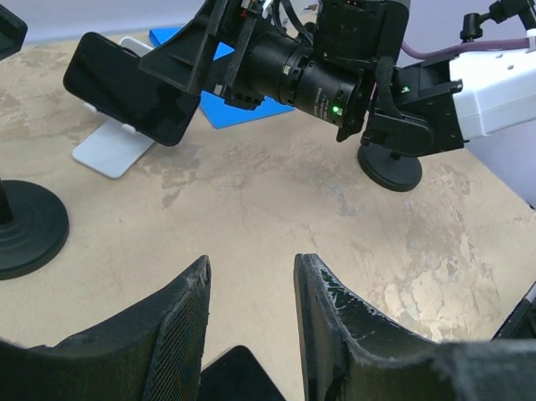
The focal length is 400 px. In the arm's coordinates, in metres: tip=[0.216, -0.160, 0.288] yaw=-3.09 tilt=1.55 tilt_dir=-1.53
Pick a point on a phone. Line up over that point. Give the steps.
Phone: pixel (128, 88)
Where the gripper would land: below the picture
Gap right in the picture ≈ -0.118 m
Gap up in the picture ≈ 0.307 m
Picture right, in the arm's axes = (cos(yaw), sin(yaw)) = (cos(-3.09), sin(-3.09)) = (-0.999, -0.052)
Picture up, in the arm's axes = (-sin(yaw), cos(yaw)) = (0.052, -0.999)
Move = gap right × picture right + gap up × picture up = -0.118 × (-0.999, -0.052) + 0.307 × (0.052, -0.999) = (0.134, -0.301) m
Goal = tip + move = (0.216, -0.160) + (0.134, -0.301) = (0.350, -0.461) m
Length of the move = √(0.134² + (-0.301)²) = 0.329 m
Lined up to begin with (within 0.02 m)? 0.329 ≥ 0.02, so no
